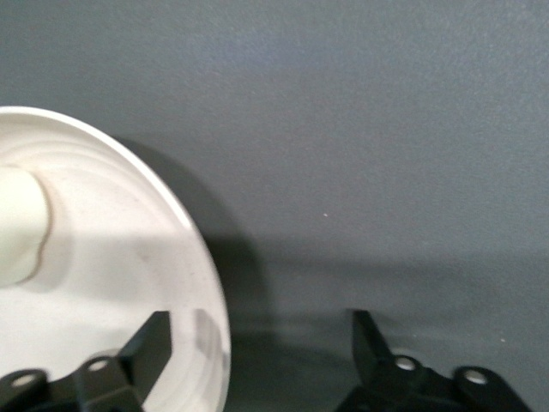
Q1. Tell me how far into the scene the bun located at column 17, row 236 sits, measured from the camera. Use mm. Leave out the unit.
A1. 184

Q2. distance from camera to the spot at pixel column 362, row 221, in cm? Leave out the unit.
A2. 15.0

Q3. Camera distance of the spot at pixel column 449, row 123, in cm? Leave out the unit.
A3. 13.7

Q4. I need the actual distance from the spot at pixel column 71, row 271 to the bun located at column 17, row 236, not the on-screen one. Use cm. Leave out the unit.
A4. 3.7

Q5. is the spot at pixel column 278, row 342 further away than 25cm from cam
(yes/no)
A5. no

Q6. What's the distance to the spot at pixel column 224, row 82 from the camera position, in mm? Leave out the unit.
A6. 155

